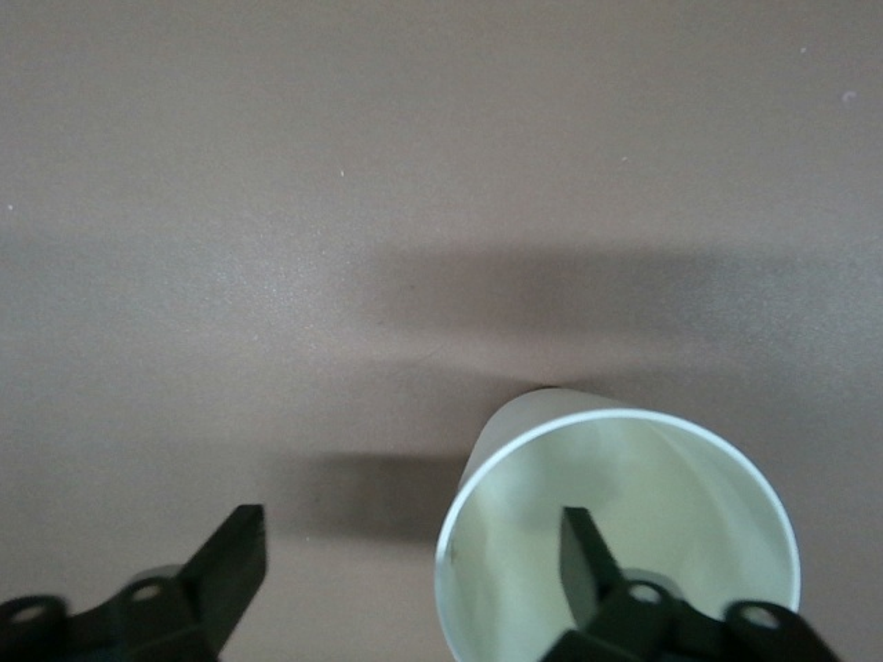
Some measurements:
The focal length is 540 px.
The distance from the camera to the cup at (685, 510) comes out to 6.7in.
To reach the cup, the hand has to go right.
